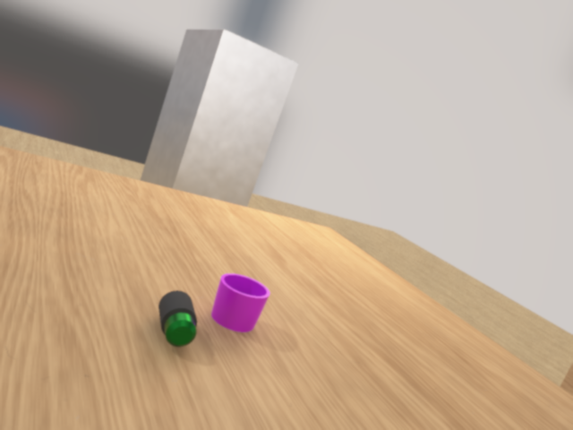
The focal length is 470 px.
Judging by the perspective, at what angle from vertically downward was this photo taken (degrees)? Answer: about 79 degrees
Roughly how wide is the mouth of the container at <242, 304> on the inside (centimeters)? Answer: about 3.3 cm
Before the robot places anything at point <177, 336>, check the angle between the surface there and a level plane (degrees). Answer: about 90 degrees
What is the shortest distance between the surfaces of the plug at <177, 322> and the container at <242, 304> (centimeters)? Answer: about 2.3 cm
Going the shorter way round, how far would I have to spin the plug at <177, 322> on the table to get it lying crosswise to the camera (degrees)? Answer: about 71 degrees
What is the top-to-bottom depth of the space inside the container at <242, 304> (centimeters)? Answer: about 2.6 cm
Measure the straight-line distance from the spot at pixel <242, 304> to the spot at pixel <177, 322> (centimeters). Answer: about 6.0 cm
